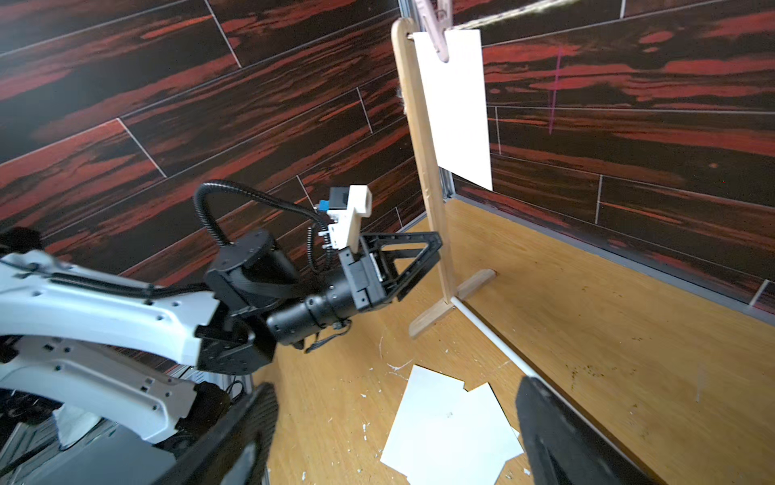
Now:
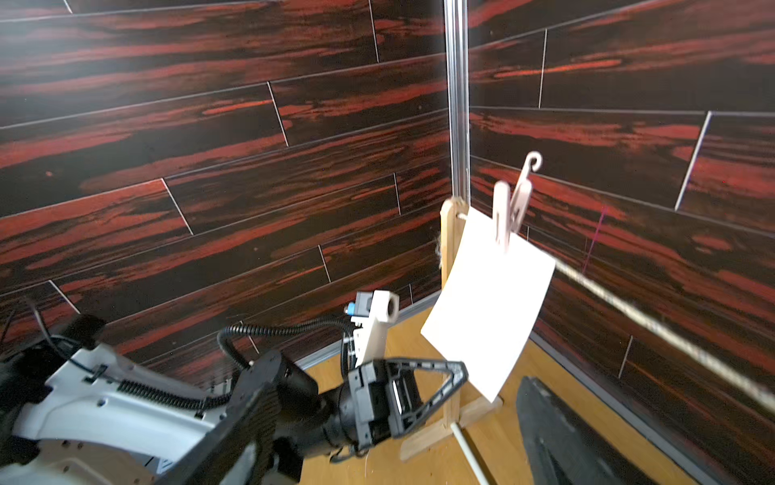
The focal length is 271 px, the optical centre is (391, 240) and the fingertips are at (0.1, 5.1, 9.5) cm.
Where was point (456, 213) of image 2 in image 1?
[405, 34]
